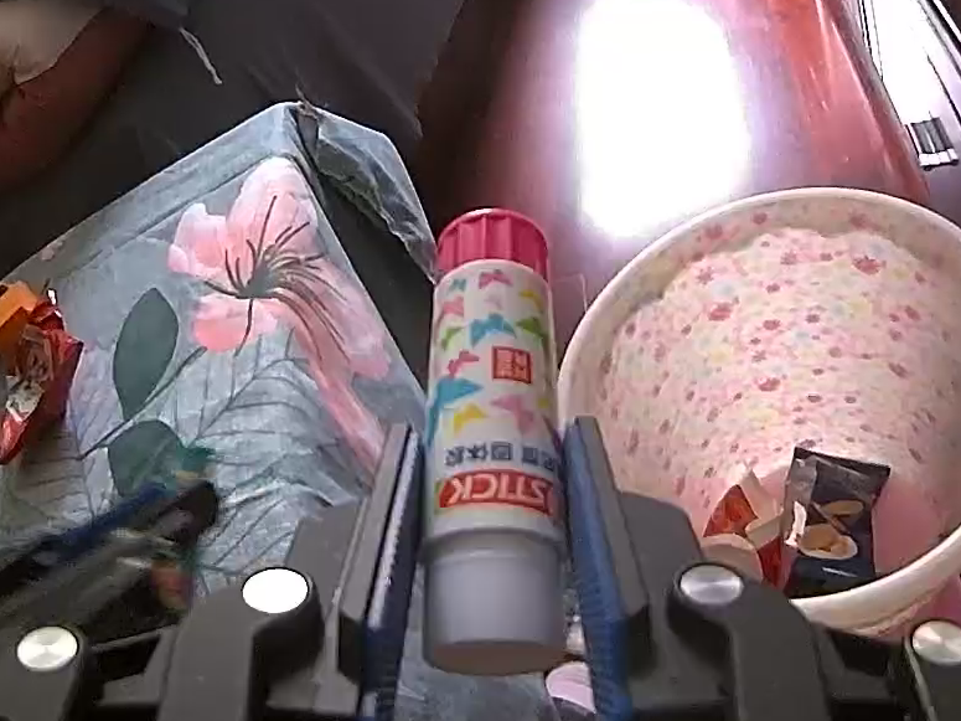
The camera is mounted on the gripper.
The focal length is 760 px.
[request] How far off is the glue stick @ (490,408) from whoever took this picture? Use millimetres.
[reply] 114
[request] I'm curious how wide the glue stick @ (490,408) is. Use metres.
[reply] 0.020
